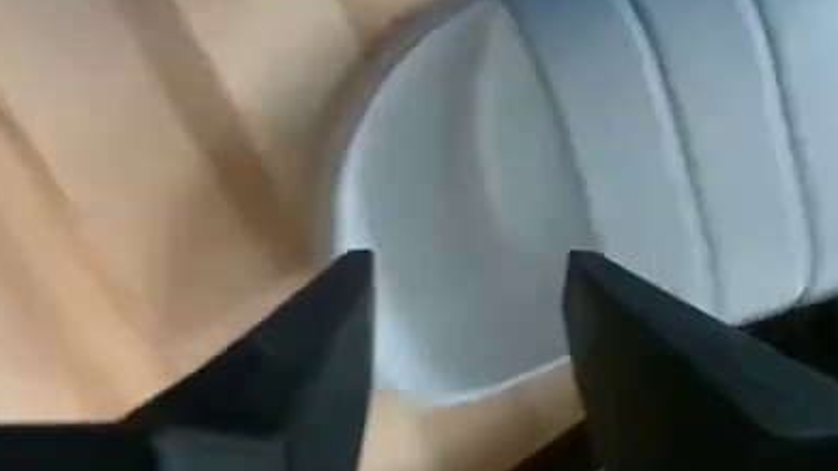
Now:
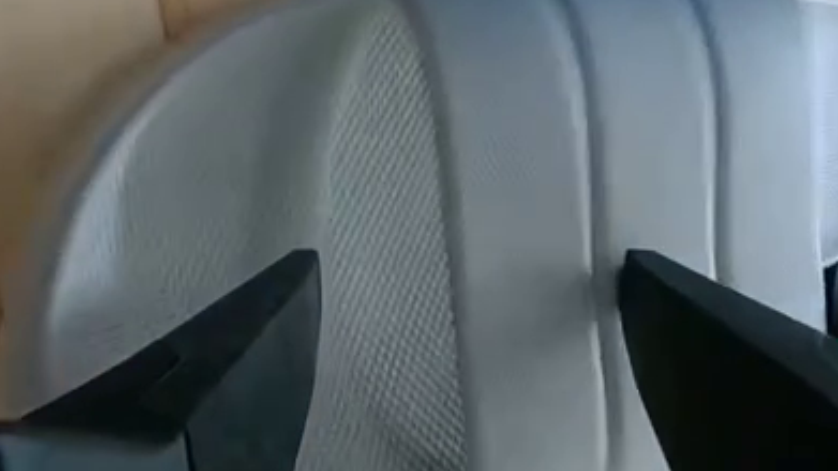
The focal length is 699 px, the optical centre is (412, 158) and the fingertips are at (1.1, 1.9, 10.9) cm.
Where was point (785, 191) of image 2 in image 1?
out of view
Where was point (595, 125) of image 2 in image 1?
[665, 72]
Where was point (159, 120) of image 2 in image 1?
[375, 122]
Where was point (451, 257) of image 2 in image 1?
[580, 193]
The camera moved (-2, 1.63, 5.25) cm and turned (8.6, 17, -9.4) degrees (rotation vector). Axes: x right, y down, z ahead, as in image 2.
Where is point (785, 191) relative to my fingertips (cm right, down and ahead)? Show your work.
Match in image 1: out of view, so can't triangulate
Estimated depth ≈ 12.3 cm
Right of the camera = (x − centre x) × depth ÷ focal length = (785 − 412) × 12.3 ÷ 699 = 6.6 cm
Down from the camera = (y − centre y) × depth ÷ focal length = (191 − 158) × 12.3 ÷ 699 = 0.6 cm
From the fingertips = (right, down, depth) − fingertips = (6.6, 0.6, 12.3) − (1.1, 1.9, 10.9) = (5.5, -1.3, 1.4) cm
Would the fingertips close on that exact spot? no
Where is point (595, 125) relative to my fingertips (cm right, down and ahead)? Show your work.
Match in image 1: (665, 72)
Lens distortion: small
Without the rotation = (665, 72) rotated by (-8.6, -17, 9.4) degrees = (449, 203)
Parallax in x = 449 − 595 = -146 px
Pixels from centre = 449 − 412 = 37 px
Depth = (focal length × move right − pixels from centre × move ahead) ÷ parallax = (699 × (-2) − 37 × 5.25) ÷ (-146) = (-1398 − 194.25) ÷ (-146) = -1592.25 ÷ (-146) = 10.9 cm
Right of the camera = (x − centre x) × depth ÷ focal length = (595 − 412) × 10.9 ÷ 699 = 2.9 cm
Down from the camera = (y − centre y) × depth ÷ focal length = (125 − 158) × 10.9 ÷ 699 = -0.5 cm
From the fingertips = (right, down, depth) − fingertips = (2.9, -0.5, 10.9) − (1.1, 1.9, 10.9) = (1.8, -2.4, 0.0) cm
Would the fingertips close on that exact spot? no
